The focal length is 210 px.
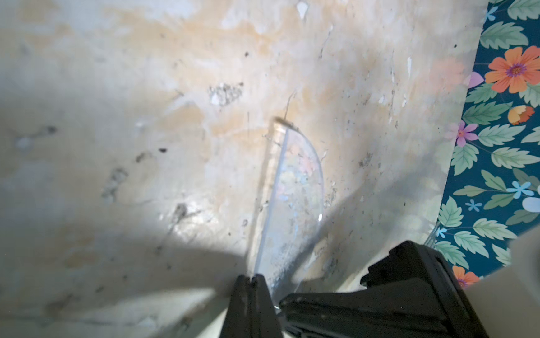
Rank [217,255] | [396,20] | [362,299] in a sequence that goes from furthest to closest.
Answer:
[396,20], [362,299], [217,255]

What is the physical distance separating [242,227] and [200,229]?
21 millimetres

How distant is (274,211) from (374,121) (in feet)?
0.40

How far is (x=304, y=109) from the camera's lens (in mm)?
108

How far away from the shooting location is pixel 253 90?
0.269 ft

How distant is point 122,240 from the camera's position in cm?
5.8

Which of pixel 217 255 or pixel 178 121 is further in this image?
pixel 217 255

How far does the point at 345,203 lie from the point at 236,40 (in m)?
0.13

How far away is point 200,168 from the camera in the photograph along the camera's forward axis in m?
0.07

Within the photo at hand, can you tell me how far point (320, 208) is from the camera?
0.14m

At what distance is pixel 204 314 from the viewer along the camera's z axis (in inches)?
3.38

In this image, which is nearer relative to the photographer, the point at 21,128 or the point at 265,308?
the point at 21,128

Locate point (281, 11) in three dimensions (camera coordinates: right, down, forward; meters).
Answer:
(0.004, -0.060, 0.085)

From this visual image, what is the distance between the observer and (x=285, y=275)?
123 millimetres

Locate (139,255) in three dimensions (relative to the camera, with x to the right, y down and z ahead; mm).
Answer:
(-41, 25, 63)

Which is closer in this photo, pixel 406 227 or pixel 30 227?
pixel 30 227

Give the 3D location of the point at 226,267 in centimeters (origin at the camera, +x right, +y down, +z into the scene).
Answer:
(-1.9, 4.0, 9.0)

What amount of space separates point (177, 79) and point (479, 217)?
31.40 inches

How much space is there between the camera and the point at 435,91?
307mm

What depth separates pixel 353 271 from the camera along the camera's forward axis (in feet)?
0.69

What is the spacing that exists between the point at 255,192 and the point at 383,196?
18.6 centimetres

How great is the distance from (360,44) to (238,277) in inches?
5.71

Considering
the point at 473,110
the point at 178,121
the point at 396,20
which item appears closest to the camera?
the point at 178,121
